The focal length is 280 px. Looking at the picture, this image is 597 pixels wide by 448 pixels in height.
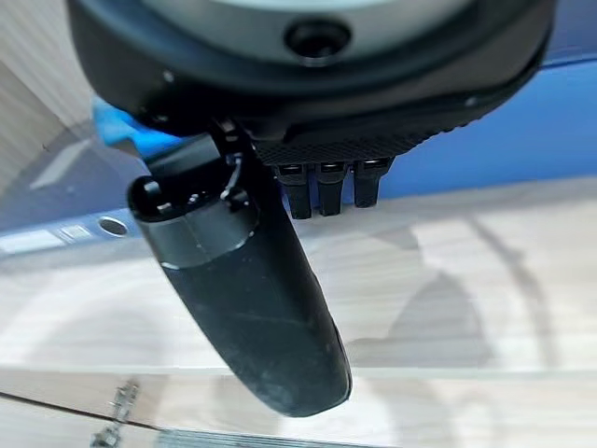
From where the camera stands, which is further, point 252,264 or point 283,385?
point 283,385

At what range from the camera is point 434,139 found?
153mm

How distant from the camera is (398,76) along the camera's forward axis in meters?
0.048

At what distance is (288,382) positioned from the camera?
97mm

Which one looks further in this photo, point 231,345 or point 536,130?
point 536,130

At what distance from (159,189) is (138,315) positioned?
0.548 feet

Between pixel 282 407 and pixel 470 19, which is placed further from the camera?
pixel 282 407

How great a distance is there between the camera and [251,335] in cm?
8.1

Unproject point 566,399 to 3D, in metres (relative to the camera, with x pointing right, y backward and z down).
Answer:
(0.119, -0.122, 0.073)

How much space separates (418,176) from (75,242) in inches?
10.83

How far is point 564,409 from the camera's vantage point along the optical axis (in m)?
0.123

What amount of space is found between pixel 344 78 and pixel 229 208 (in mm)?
34

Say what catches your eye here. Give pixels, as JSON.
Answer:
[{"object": "blue cover", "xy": [484, 121]}]

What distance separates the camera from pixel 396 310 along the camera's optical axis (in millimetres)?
140

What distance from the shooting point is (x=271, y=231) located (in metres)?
0.071

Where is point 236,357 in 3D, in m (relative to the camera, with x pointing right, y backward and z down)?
(-0.019, -0.088, 0.039)

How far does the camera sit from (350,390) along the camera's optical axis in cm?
12.9

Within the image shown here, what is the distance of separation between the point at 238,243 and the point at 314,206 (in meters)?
0.129
